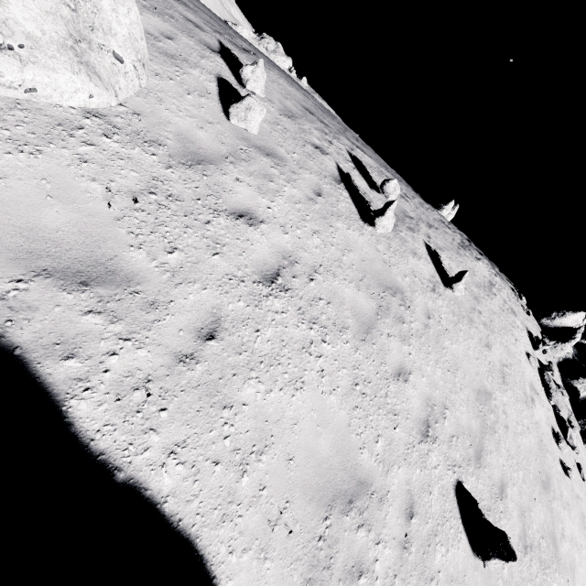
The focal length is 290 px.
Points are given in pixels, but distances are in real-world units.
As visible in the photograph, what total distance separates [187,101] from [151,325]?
4214mm

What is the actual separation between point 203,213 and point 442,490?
6161mm

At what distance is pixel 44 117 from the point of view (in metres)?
3.37

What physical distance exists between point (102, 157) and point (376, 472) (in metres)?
5.67

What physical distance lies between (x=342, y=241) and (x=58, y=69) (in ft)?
16.5

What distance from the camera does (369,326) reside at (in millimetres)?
5652

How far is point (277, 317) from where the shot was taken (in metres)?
4.30

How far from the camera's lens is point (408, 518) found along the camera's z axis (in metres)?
4.42

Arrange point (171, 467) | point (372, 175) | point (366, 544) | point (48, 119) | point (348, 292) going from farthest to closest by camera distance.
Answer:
point (372, 175)
point (348, 292)
point (366, 544)
point (48, 119)
point (171, 467)

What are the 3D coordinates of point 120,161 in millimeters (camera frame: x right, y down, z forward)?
(-2207, -1680, 3746)

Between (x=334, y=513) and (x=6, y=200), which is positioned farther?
(x=334, y=513)

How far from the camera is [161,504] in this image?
2.60 meters

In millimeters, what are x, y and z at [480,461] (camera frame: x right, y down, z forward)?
(4119, 3716, 6445)

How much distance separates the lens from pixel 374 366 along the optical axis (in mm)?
5227

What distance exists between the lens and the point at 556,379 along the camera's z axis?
55.8ft

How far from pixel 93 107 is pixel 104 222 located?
1.79 m

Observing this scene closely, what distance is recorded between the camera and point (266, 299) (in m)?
4.30

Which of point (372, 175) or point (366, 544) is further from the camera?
point (372, 175)

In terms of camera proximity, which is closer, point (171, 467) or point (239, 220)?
point (171, 467)

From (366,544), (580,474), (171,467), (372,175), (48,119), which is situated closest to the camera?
(171,467)

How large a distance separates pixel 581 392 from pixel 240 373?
87.9 ft

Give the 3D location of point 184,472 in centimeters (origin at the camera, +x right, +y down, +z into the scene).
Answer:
(-104, 171, 280)

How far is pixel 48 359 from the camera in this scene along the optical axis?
251cm
